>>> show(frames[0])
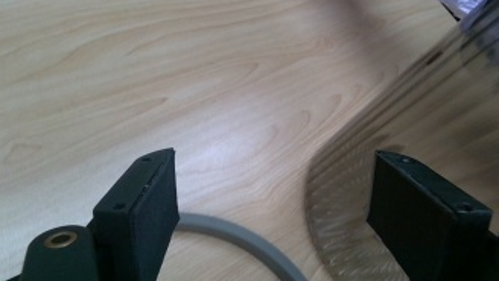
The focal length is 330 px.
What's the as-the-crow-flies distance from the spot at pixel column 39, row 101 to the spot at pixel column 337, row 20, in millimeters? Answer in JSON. {"estimate_mm": 322}
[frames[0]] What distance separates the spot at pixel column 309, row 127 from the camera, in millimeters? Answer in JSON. {"estimate_mm": 300}
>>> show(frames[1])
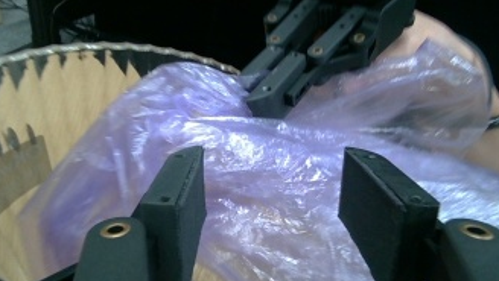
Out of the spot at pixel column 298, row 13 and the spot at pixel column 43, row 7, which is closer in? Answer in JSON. {"estimate": "spot at pixel column 298, row 13"}
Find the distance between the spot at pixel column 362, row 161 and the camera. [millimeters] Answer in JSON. {"estimate_mm": 94}
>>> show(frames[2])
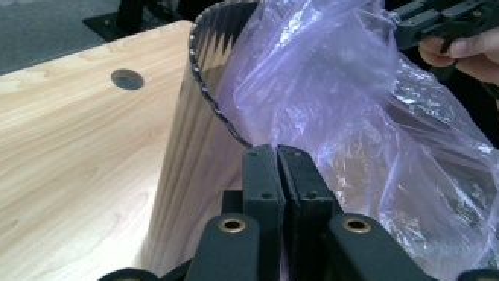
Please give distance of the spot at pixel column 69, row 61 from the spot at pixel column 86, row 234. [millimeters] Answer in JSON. {"estimate_mm": 285}
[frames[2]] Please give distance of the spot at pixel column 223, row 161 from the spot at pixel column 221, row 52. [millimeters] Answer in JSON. {"estimate_mm": 106}
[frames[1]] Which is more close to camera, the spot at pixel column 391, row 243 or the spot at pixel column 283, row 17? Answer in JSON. {"estimate": "spot at pixel column 391, row 243"}
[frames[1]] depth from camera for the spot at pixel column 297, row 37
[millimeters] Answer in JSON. {"estimate_mm": 208}
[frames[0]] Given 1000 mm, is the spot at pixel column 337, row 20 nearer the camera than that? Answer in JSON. {"estimate": true}
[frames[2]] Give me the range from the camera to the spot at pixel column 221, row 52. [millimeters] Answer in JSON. {"estimate_mm": 234}
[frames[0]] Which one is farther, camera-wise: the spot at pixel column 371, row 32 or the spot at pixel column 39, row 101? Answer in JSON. {"estimate": "spot at pixel column 371, row 32"}
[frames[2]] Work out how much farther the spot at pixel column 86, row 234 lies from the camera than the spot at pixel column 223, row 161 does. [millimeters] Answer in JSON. {"estimate_mm": 175}
